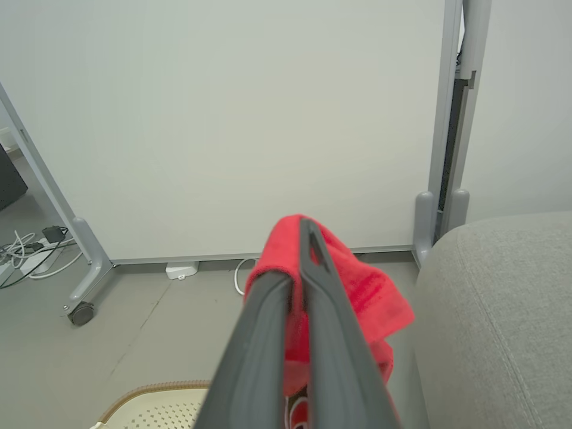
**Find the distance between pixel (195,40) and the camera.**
562 millimetres.

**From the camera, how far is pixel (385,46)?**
526 millimetres.

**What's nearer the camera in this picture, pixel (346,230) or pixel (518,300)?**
Pixel (518,300).

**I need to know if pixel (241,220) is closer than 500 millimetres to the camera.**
No.

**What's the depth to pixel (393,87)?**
563 millimetres.

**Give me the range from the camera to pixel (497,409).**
233 millimetres.

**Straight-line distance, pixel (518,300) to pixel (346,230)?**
498 millimetres.

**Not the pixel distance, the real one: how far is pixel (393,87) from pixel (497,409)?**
537 millimetres.

